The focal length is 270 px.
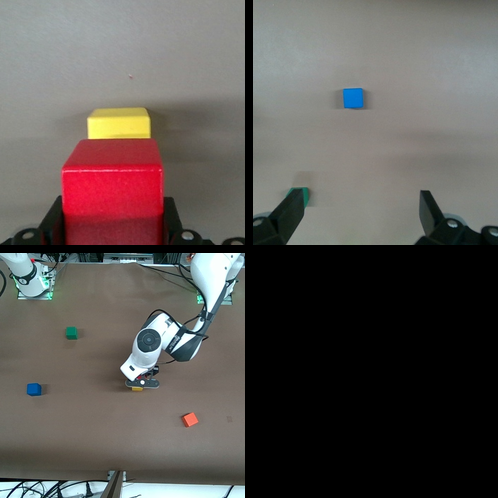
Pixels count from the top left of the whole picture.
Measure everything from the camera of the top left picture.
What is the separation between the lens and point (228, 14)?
24.7cm

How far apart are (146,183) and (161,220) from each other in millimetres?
22

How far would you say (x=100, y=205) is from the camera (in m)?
0.137

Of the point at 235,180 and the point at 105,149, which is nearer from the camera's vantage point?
the point at 105,149

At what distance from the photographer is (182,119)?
268 mm

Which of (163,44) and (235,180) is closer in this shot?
(163,44)

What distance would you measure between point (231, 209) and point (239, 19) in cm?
19.1

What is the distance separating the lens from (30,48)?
0.845 ft

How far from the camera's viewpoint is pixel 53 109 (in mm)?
268

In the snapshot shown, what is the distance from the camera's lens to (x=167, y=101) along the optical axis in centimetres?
26.5

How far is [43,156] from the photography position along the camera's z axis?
0.278m

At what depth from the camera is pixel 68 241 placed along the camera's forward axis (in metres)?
0.140

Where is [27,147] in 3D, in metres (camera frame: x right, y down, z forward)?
(-0.094, 0.025, 0.276)

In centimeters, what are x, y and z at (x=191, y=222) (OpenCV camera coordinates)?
(7.2, 10.4, 28.9)

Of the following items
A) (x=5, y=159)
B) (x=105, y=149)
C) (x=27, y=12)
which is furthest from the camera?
(x=5, y=159)

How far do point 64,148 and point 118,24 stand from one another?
0.431ft

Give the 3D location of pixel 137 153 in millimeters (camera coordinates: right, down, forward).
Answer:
(9, 17, 155)

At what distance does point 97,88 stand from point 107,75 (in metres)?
0.016

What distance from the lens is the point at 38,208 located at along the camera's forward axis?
11.36 inches

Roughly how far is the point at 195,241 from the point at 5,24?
0.794ft

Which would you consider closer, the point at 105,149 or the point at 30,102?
the point at 105,149

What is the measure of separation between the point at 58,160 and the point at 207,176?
0.151 metres

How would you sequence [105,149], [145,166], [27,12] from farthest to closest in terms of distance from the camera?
1. [27,12]
2. [105,149]
3. [145,166]
